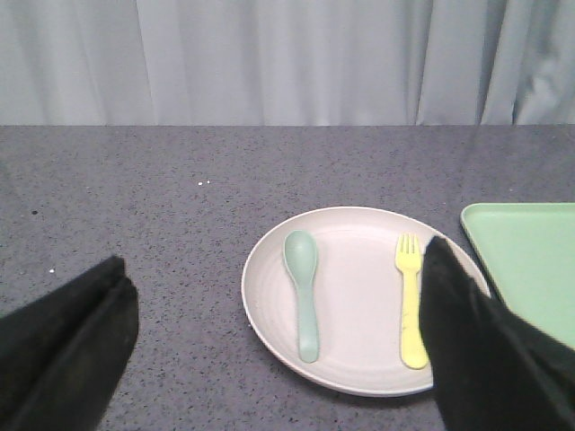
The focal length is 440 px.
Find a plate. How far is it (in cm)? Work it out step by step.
Pixel: (358, 278)
Edge pixels: (242, 291), (400, 304)
Size in the image = √((400 − 242)² + (304 − 291)²) = 159 px
Physical size ≈ 15.1 cm
Distance from the camera = focal length × physical size ÷ size in the image = 440 × 15.1 ÷ 159 = 41.8 cm
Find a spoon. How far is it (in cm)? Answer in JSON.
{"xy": [300, 250], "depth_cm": 45.9}
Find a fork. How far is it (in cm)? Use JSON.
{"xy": [408, 255], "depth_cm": 46.5}
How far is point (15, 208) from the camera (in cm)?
55.4
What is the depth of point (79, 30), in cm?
66.0
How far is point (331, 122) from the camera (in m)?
0.754
